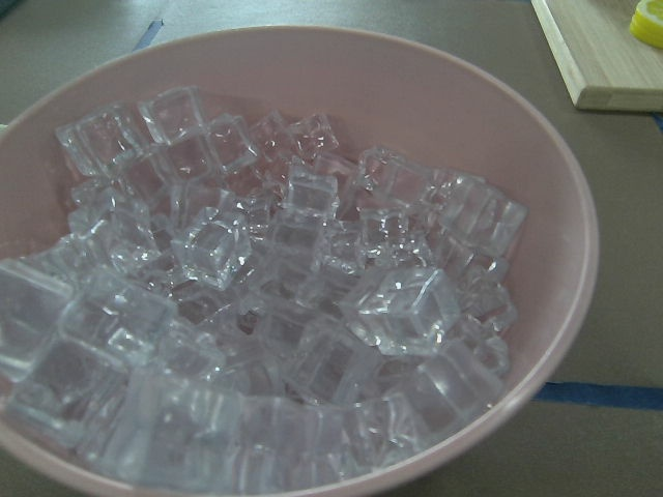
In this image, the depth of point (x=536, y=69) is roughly 37.4 cm.
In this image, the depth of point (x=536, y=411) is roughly 20.4 cm.
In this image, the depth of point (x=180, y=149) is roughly 21.9 cm.
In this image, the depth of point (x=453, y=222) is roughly 20.2 cm.
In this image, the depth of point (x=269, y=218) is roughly 21.8 cm.
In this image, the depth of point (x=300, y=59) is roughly 22.8 cm.
